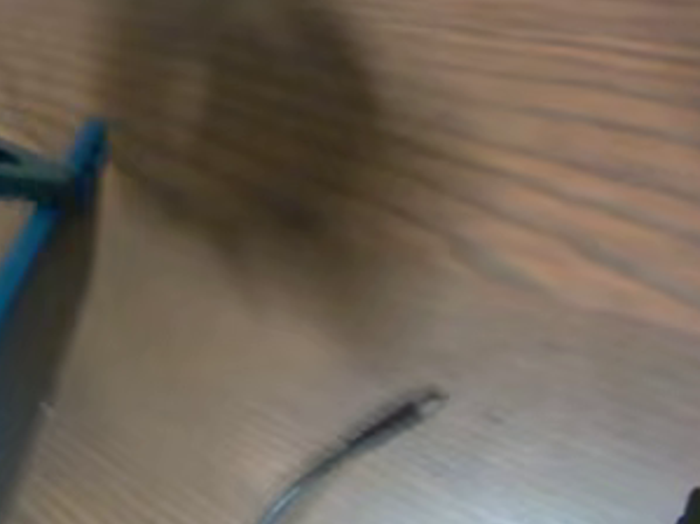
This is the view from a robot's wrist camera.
The z-distance from the camera to the surface at 652,398 is 24.7 centimeters.
In this photo, of the surface at 495,305 and the surface at 186,125, the more distant one is the surface at 186,125.
Relative to the camera, the surface at 10,450 sits at a depth of 19.4 centimeters.
The estimated depth of the surface at 551,99 from the camera is 28.1 centimeters.
The surface at 570,398 sits 25.9 centimeters from the camera.
